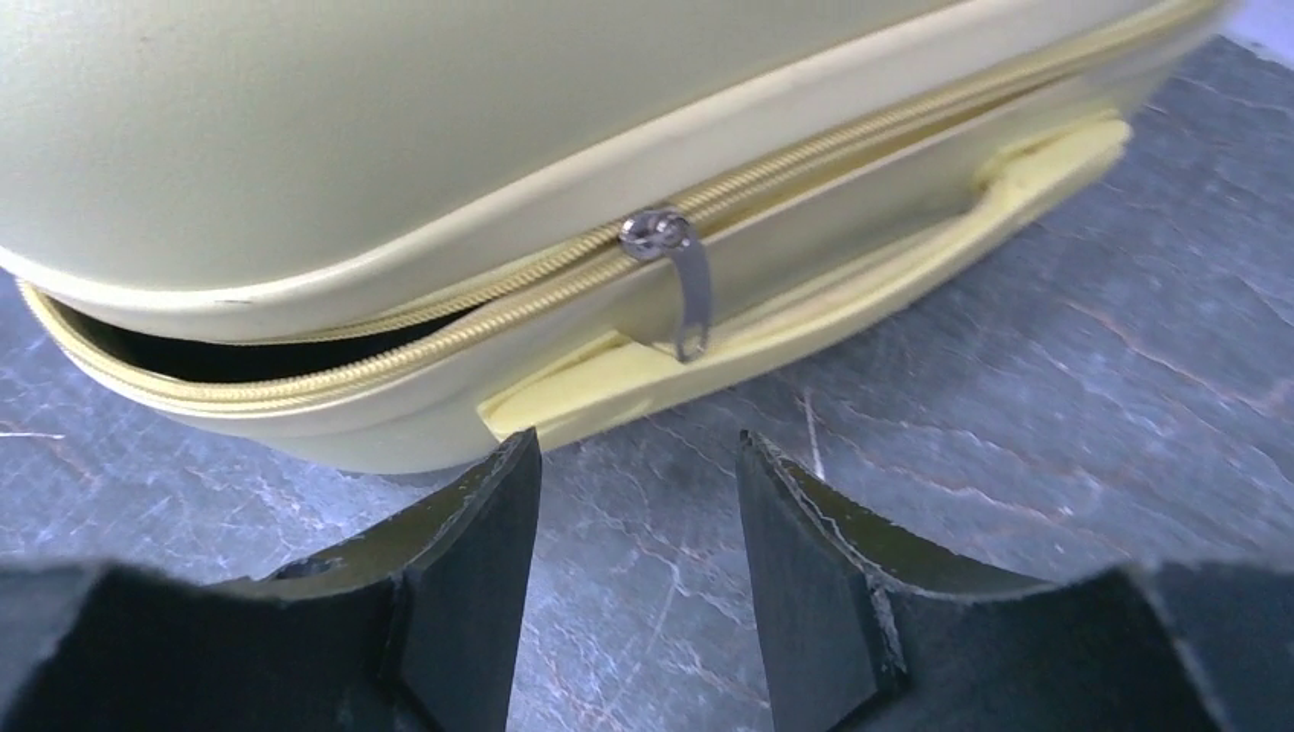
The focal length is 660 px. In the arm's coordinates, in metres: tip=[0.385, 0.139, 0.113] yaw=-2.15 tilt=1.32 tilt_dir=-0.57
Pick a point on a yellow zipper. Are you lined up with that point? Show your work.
Yellow zipper: at (586, 263)
Spot straight below the gripper: (649, 533)
Offset right in the picture ≈ -0.011 m
Offset up in the picture ≈ 0.033 m
Picture right, in the arm's axes = (cos(yaw), sin(yaw)) = (cos(-2.15), sin(-2.15)) = (-0.547, -0.837)
Picture up, in the arm's axes = (-sin(yaw), cos(yaw)) = (0.837, -0.547)
Move = offset right × picture right + offset up × picture up = -0.011 × (-0.547, -0.837) + 0.033 × (0.837, -0.547) = (0.034, -0.009) m
New position = tip + move = (0.385, 0.139) + (0.034, -0.009) = (0.419, 0.130) m
Length of the move = √(0.034² + (-0.009)²) = 0.035 m
Lined up (within 0.02 m)? 0.035 ≥ 0.02, so no
